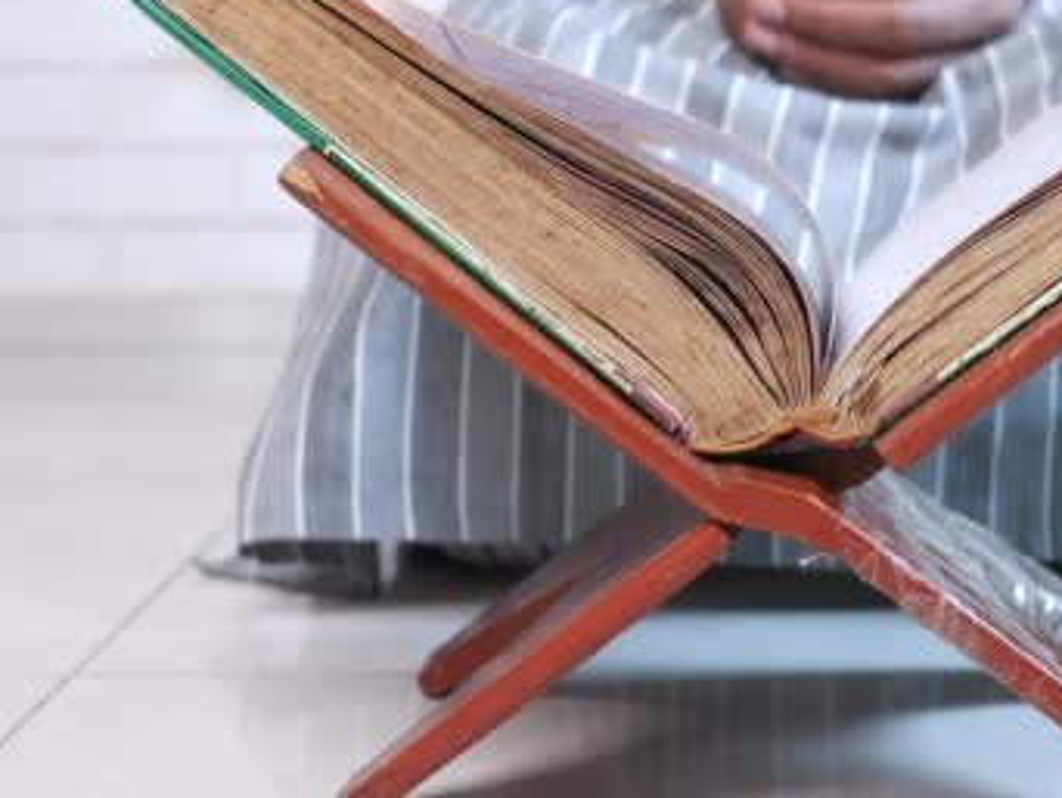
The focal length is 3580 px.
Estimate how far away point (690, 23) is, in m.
1.20
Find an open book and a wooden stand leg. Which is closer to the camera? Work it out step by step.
Open book: pixel (728, 218), depth ≈ 81.3 cm
Wooden stand leg: pixel (554, 588), depth ≈ 95.3 cm
Depths: 81.3 < 95.3
Closer to the camera: open book
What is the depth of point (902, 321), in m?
0.82
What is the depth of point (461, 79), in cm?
82.0
